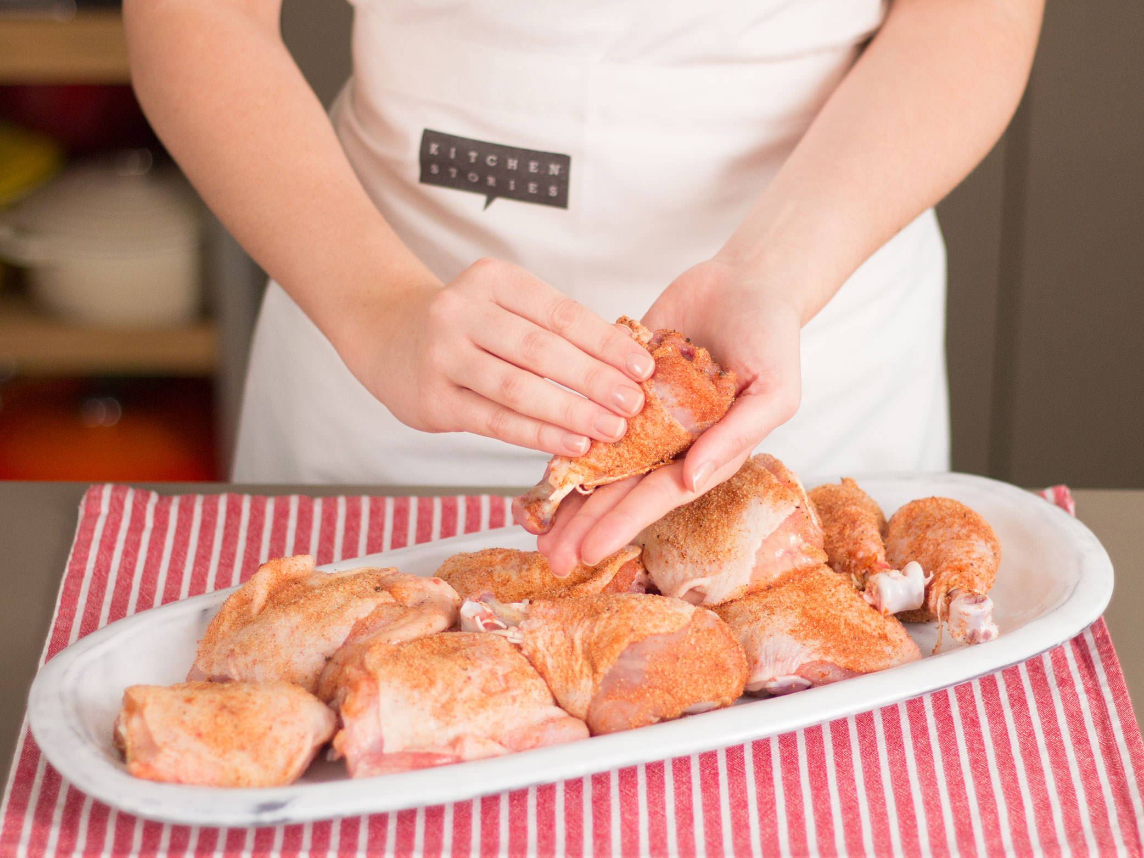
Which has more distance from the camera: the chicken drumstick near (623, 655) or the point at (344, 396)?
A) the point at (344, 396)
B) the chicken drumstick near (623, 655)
A)
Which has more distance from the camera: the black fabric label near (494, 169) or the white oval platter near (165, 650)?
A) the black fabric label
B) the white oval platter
A)
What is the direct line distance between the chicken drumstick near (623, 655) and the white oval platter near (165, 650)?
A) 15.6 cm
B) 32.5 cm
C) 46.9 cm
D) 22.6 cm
D)
